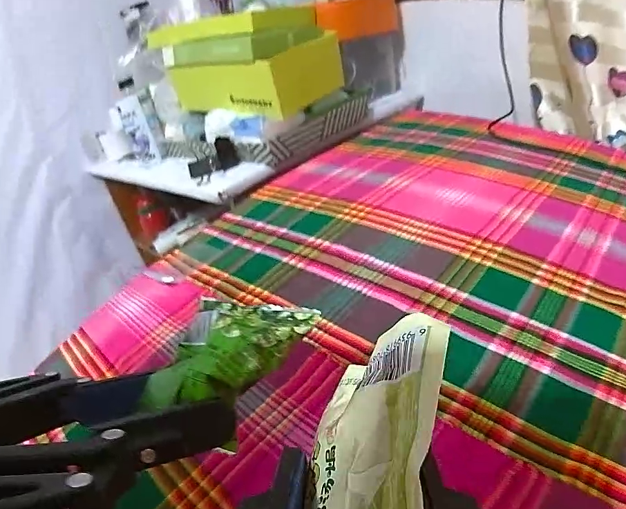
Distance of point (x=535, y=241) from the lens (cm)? Along the camera's viewing axis, point (x=535, y=241) is 32 centimeters out.
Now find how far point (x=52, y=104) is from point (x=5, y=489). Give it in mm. Going straight from point (x=5, y=489) to point (x=52, y=104) covers 1167 millimeters.
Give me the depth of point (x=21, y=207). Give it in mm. The depth of point (x=21, y=207) is 957 millimeters.
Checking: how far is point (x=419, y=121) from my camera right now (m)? Point (x=419, y=121) lies at roughly 0.63 meters from the camera.
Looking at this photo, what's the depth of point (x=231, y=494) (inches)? The distance between the lens and point (x=231, y=494) is 8 inches.
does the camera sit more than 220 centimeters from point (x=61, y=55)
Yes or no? no
